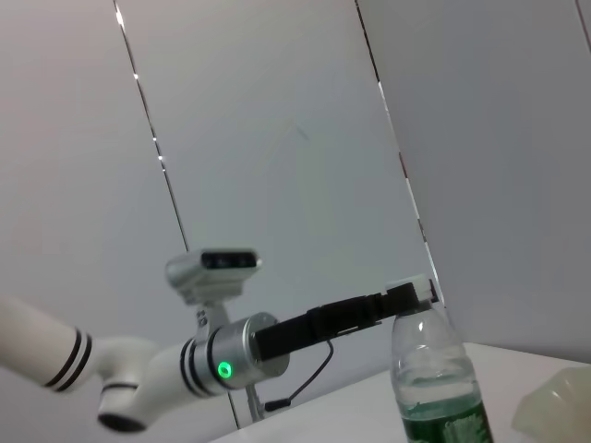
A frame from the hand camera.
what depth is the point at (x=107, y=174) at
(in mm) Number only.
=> 838
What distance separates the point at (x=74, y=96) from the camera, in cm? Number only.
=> 83.3
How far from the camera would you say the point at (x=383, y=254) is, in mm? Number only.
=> 972
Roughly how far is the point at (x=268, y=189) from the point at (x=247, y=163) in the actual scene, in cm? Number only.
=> 5.3
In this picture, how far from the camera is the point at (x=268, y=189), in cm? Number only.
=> 91.4
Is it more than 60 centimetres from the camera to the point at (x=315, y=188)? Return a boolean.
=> True
